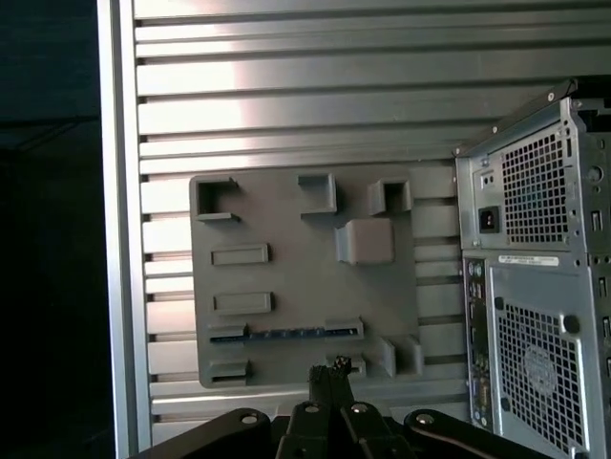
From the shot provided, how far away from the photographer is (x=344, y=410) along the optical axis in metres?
0.11

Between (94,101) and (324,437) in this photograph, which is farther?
(94,101)

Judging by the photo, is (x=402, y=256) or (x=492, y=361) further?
(x=402, y=256)

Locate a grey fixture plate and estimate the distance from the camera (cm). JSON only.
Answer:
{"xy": [286, 221], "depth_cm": 37.4}

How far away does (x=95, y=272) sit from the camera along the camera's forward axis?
3.876ft

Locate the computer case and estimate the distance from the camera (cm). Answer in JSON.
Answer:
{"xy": [535, 286], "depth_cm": 25.9}

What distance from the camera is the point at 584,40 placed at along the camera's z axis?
0.39m

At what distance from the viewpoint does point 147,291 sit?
0.38 m

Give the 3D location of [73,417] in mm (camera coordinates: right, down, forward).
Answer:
(-715, 566, 1161)

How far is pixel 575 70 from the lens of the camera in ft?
1.28

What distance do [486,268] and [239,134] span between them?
26.4 centimetres

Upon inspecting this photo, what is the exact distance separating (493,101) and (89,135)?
3.972 ft

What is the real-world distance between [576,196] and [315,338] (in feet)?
0.80

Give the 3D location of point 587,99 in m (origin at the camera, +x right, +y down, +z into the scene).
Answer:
(0.165, -0.078, 0.217)

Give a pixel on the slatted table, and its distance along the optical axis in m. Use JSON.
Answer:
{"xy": [286, 95], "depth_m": 0.385}

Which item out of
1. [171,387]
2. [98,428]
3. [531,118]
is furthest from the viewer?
[98,428]

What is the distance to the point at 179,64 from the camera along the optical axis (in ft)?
1.26

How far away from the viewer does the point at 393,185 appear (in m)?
0.34

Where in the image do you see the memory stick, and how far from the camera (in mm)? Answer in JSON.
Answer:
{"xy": [286, 334], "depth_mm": 356}

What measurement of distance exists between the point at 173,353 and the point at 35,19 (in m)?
1.42

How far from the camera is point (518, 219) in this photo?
0.30 meters
